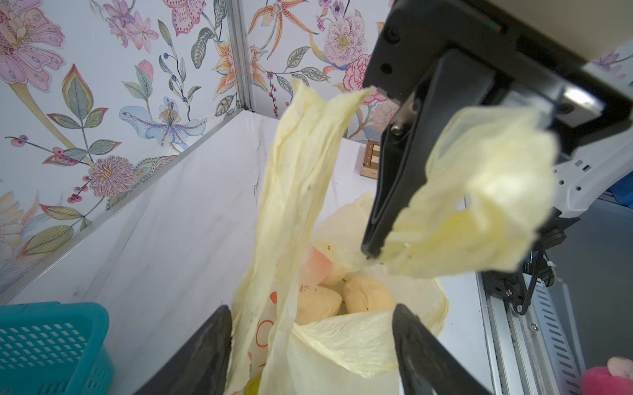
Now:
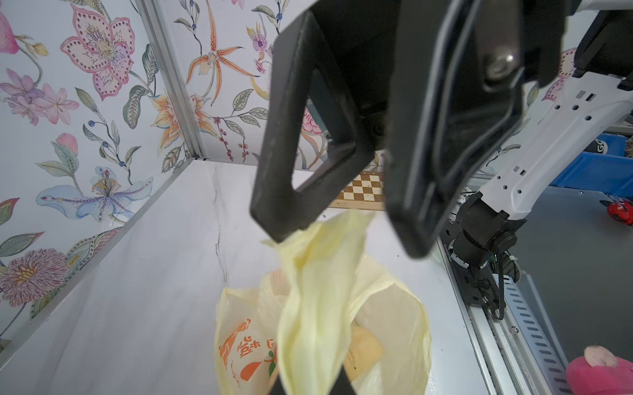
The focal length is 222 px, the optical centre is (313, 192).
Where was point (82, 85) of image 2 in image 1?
[163, 18]
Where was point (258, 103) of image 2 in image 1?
[312, 63]
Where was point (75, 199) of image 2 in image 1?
[146, 121]
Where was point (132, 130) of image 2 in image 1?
[196, 70]
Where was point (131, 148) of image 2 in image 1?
[193, 87]
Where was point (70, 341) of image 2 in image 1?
[134, 232]
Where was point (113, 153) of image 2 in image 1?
[179, 88]
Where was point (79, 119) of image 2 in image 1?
[157, 49]
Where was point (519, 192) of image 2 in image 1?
[578, 188]
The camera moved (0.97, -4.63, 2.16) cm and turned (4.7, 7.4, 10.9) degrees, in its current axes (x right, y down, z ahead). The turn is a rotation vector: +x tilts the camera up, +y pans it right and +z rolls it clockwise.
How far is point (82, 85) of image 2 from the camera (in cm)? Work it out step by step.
Same point in image 1: (163, 18)
Lens distortion: small, but non-square pixels can throw off triangulation
Depth by eye: about 44.1 cm
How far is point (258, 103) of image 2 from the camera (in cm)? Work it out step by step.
Same point in image 1: (312, 63)
Lens distortion: small, but non-square pixels can throw off triangulation
Depth by eye: about 66.0 cm
